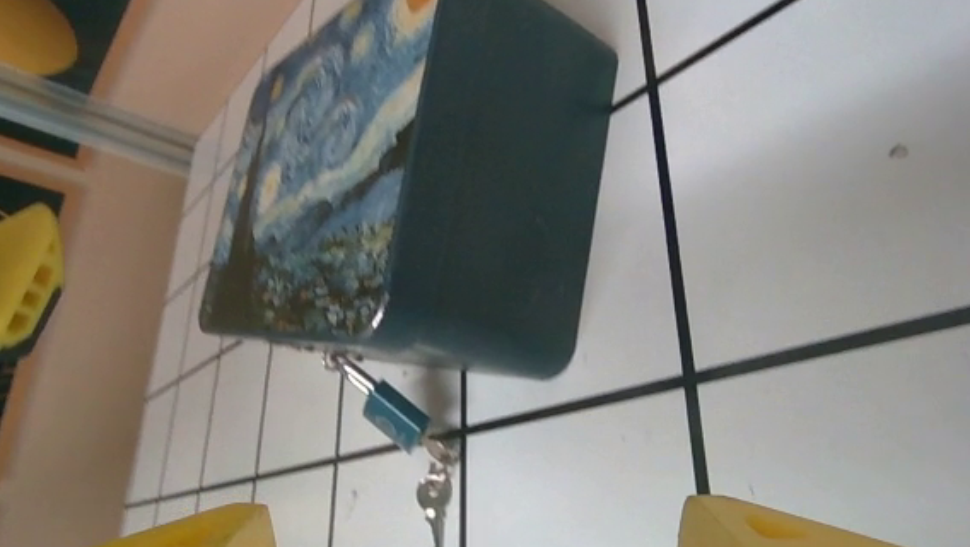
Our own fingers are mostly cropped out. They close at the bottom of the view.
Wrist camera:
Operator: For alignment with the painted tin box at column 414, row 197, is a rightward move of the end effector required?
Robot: no
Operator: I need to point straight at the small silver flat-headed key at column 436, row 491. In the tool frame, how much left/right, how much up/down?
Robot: 1 cm to the left / 11 cm down
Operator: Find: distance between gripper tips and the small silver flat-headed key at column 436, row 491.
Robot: 17 cm
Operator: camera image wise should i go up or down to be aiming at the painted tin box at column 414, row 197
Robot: up
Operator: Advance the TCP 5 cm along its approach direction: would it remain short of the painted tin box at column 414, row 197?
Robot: yes
